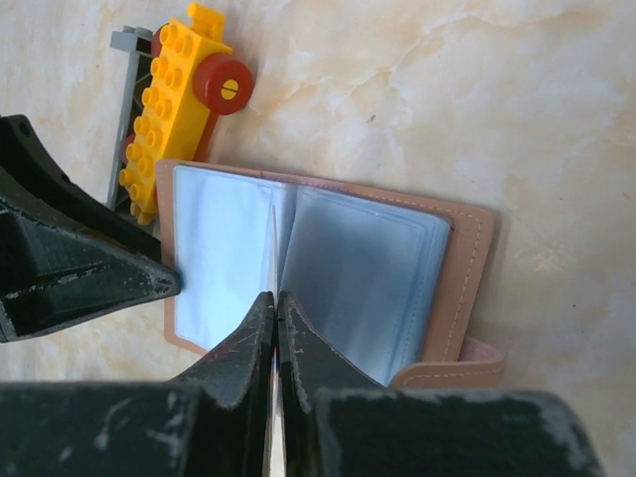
true distance pixel <64, 231> to pixel <241, 289>: 0.086m.
Euclidean pixel <431, 43>–pixel <278, 319>: 0.109m.
pixel <241, 289> depth (from camera): 0.196m.
depth to pixel <64, 231>: 0.188m.
